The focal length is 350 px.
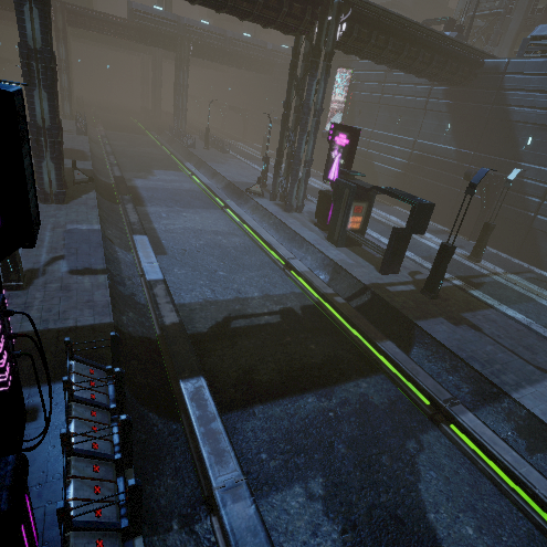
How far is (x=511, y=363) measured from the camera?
11.5 metres

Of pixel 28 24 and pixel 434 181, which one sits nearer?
pixel 28 24

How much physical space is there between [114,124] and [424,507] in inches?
2584

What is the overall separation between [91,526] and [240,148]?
5035 centimetres

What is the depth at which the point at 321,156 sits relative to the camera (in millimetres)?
43509

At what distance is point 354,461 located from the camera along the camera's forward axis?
850 centimetres

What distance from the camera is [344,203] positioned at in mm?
18564

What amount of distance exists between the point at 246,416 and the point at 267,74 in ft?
180

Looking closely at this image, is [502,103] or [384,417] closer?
[384,417]

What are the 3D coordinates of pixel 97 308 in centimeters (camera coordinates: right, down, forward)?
(-517, 106, 1083)

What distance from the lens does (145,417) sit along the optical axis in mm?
8346

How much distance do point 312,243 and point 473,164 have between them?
15.7 meters

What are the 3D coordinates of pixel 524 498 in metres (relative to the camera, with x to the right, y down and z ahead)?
(5.95, 5.34, 7.92)

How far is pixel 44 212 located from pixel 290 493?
53.2 feet

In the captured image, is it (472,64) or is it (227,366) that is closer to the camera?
(227,366)

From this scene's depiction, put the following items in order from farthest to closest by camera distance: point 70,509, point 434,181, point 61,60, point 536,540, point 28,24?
point 61,60, point 434,181, point 28,24, point 536,540, point 70,509

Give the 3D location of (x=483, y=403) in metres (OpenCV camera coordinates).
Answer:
(6.40, 3.97, 10.30)

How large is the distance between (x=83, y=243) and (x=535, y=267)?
2575 centimetres

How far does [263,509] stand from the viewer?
720cm

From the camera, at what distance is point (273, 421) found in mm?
9283

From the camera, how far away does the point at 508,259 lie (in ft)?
74.9

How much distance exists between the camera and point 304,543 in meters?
6.73

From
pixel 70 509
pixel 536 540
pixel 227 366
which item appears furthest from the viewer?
pixel 227 366
